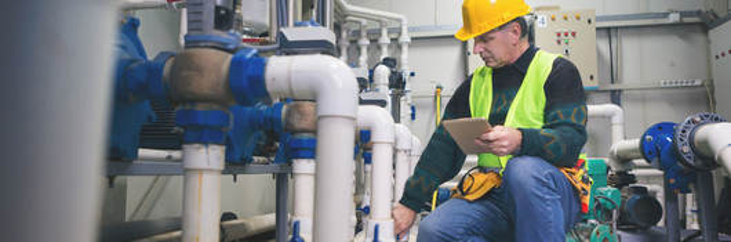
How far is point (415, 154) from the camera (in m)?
3.014
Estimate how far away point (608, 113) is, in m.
3.619
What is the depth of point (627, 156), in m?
2.943
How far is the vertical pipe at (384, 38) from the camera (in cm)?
408.6
